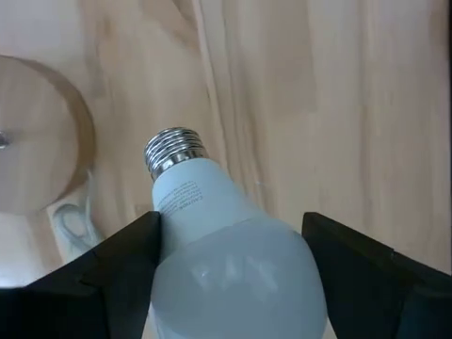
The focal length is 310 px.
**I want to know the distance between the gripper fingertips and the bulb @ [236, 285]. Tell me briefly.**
Roughly 2.8 centimeters.

